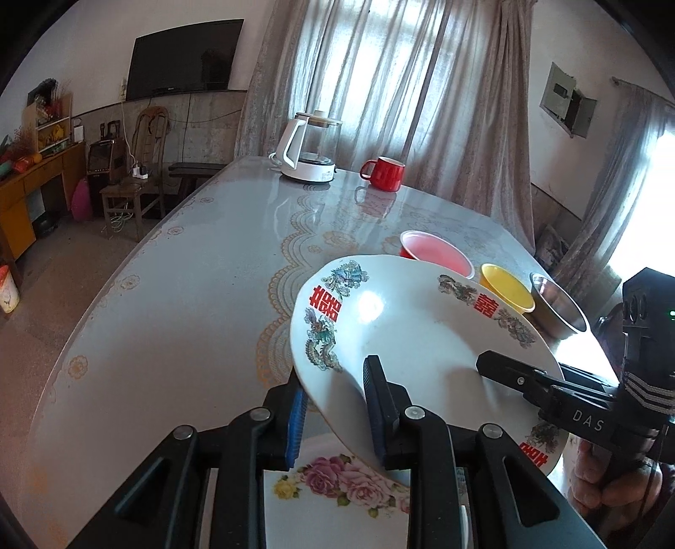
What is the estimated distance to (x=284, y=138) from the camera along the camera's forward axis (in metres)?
0.48

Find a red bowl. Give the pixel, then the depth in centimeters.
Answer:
[435,251], 37.6 centimeters

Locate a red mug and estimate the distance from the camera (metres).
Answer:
[386,173], 0.649 metres

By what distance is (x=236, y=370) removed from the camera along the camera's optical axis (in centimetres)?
19.9

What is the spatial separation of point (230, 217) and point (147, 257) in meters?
0.15

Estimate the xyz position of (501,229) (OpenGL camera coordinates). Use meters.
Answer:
(0.605, 0.241, -0.787)

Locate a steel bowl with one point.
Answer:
[557,308]

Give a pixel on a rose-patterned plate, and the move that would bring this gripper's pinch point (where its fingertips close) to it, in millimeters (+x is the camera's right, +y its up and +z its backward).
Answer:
[346, 482], offset (8, -94, -14)

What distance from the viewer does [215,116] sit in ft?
4.67

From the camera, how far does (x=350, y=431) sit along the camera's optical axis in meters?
0.09

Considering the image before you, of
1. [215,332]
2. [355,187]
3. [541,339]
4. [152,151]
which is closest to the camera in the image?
[541,339]

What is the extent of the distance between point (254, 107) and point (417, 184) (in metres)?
1.31

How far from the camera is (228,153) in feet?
5.30

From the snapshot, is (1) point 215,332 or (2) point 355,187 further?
(2) point 355,187

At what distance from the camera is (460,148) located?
4.825 feet

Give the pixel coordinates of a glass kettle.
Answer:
(308, 148)

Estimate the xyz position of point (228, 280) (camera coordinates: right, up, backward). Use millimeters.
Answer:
(-121, 17, -276)

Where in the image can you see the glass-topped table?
(190,275)

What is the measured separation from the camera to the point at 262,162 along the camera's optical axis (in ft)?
2.15

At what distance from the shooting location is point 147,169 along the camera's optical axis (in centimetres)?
145.8

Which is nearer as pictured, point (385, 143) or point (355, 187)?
point (355, 187)

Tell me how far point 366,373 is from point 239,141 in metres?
1.93

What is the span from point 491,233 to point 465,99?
1.34 metres
